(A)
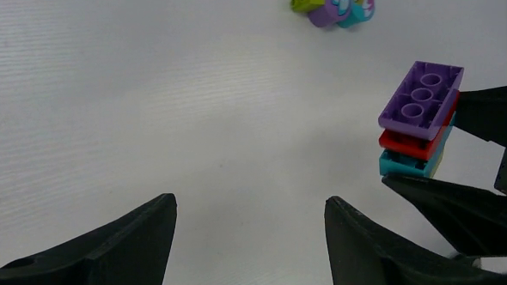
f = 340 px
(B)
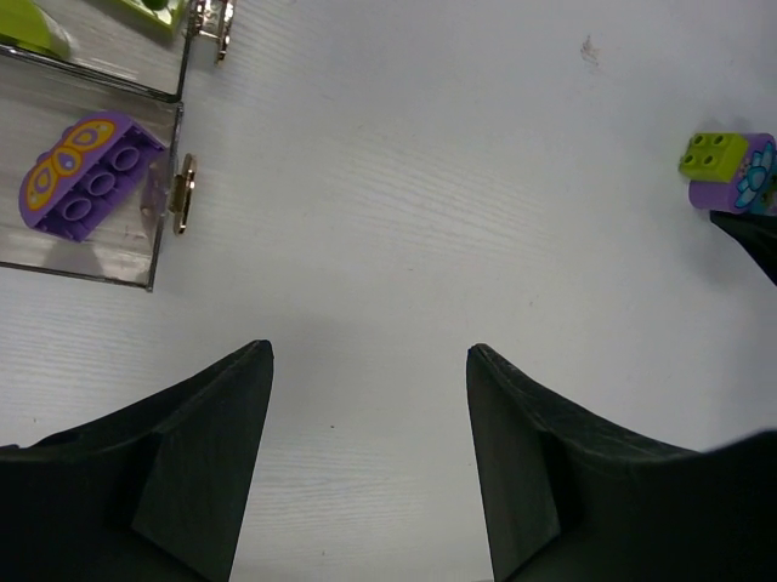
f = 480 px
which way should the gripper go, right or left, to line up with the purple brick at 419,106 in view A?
right
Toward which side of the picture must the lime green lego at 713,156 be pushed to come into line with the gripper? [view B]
left
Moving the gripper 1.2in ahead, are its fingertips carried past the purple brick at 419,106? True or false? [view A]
false
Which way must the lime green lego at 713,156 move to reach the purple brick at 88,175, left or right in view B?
left
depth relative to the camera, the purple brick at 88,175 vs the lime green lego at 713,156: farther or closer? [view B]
closer
